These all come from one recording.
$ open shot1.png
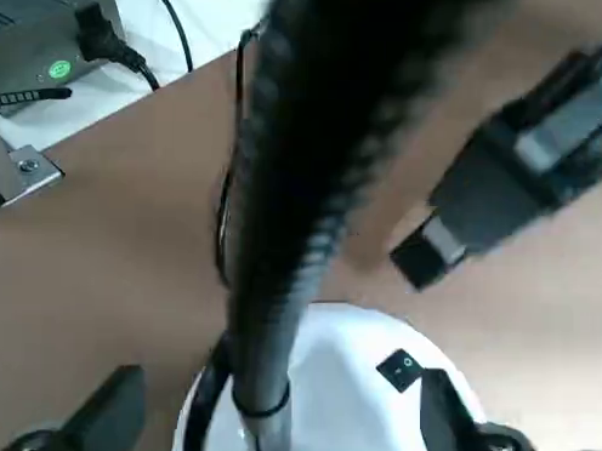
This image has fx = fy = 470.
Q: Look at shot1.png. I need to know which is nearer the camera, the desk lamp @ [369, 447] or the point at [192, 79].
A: The desk lamp @ [369, 447].
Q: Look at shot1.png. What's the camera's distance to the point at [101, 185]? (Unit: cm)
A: 31.5 cm.
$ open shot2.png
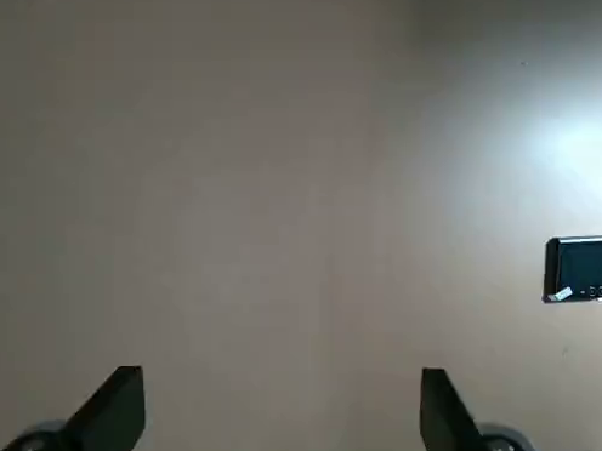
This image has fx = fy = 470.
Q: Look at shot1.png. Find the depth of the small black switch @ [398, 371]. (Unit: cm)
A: 22.0 cm.
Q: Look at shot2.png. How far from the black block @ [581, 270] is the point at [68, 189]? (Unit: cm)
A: 69.1 cm.
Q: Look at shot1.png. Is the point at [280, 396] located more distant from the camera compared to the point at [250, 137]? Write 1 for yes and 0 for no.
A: 1
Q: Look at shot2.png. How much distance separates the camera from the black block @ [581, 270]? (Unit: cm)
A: 62.2 cm.
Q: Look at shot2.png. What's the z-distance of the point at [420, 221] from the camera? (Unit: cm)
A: 61.7 cm.
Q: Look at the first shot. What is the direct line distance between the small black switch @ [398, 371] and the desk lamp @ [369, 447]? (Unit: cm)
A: 3.6 cm.
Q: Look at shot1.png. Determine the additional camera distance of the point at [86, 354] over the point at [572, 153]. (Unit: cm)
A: 8.7 cm.
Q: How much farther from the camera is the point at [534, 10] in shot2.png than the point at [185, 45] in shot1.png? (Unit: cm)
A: 12.9 cm.
